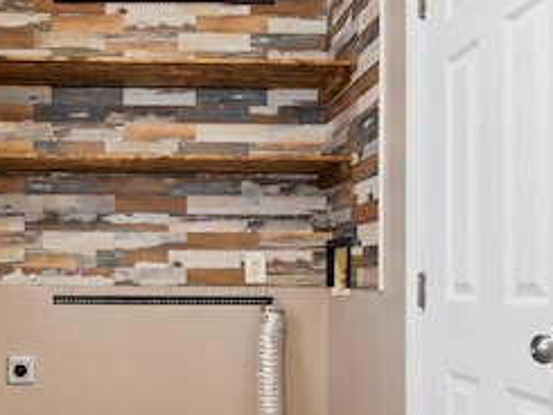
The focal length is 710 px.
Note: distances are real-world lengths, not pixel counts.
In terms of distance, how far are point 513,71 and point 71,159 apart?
1.53 meters

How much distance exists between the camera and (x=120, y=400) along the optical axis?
2.69 meters

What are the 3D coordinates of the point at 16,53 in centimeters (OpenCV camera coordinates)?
(-97, -58, 259)

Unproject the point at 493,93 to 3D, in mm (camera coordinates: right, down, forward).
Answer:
(449, -236, 1663)

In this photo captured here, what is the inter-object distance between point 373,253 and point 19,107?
148 centimetres

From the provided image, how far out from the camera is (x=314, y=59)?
264 centimetres

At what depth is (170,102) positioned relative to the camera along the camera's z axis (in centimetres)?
285

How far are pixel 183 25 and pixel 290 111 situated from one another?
1.78 feet

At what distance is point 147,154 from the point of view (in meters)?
2.62

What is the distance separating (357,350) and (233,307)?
0.56m

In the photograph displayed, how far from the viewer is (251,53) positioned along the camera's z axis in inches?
116

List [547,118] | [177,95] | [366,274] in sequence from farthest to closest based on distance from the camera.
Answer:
[177,95] → [366,274] → [547,118]

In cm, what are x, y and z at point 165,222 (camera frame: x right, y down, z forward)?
(-45, 6, 280)

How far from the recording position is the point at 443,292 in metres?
1.87

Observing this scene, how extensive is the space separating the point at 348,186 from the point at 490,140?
3.26ft

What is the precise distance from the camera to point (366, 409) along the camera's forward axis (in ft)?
7.75

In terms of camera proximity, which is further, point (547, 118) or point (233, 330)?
point (233, 330)

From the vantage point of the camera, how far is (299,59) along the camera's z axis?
2.63 metres

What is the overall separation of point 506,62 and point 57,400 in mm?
1985

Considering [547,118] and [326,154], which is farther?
[326,154]

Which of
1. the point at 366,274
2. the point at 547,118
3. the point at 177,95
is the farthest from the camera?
the point at 177,95

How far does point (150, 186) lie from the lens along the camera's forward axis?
2.80 m

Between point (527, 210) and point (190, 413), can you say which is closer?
point (527, 210)
